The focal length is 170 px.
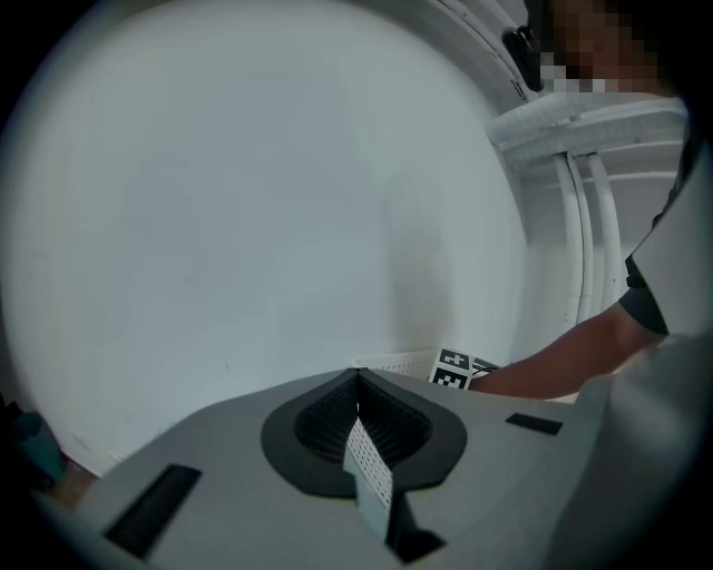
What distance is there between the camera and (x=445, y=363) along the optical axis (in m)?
0.250
